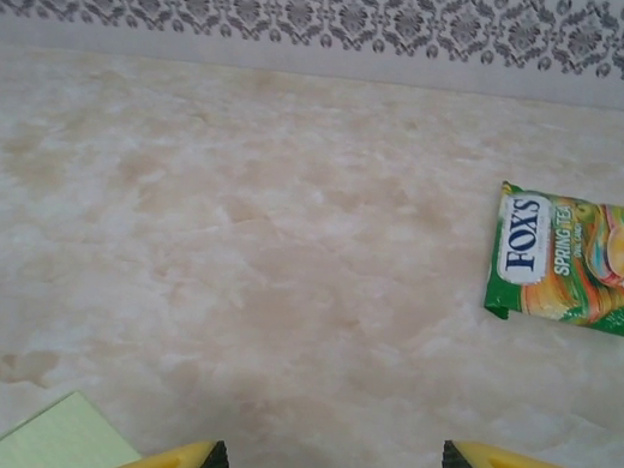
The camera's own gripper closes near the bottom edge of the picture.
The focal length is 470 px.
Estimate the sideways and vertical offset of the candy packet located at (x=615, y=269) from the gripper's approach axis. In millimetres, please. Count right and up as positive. [+200, -62]
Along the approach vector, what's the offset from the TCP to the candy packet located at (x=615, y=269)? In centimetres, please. 23.5
